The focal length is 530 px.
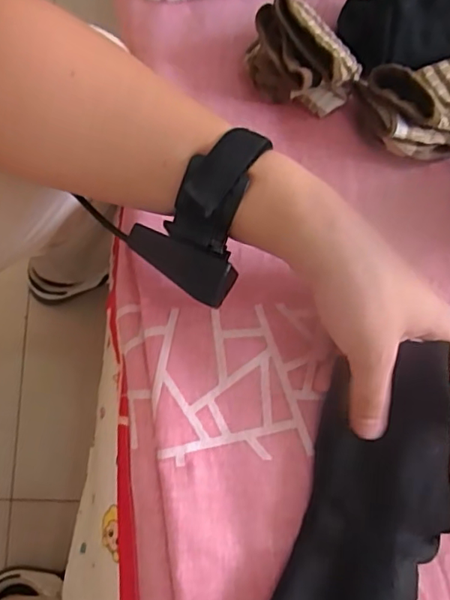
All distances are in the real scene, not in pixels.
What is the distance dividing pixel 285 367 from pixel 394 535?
128 millimetres

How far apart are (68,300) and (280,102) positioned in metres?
0.544

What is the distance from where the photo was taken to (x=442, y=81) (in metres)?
0.461

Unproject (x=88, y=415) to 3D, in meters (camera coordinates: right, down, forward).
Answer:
(-0.230, 0.194, 0.859)

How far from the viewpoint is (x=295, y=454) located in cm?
37.2

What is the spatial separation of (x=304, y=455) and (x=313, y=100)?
11.17 inches

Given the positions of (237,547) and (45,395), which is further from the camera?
(45,395)

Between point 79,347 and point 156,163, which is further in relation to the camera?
point 79,347

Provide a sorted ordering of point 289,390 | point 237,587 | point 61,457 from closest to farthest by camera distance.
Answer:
point 237,587 < point 289,390 < point 61,457

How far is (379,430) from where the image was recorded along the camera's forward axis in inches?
13.74

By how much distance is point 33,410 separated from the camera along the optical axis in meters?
0.854

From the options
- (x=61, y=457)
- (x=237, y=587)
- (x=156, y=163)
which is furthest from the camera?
(x=61, y=457)

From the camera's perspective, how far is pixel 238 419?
37.7 centimetres

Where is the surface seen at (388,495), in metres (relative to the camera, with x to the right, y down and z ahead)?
(0.105, 0.128, 0.352)

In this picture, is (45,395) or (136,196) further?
(45,395)

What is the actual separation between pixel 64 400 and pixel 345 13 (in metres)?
0.676

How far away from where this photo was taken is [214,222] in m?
0.319

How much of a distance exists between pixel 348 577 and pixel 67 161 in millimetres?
311

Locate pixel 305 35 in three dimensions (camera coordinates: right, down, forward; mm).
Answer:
(57, -192, 406)

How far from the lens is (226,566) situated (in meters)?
0.346

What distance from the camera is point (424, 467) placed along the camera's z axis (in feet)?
1.159

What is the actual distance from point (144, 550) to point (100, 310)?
57.3cm

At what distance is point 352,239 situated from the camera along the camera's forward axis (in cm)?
29.8
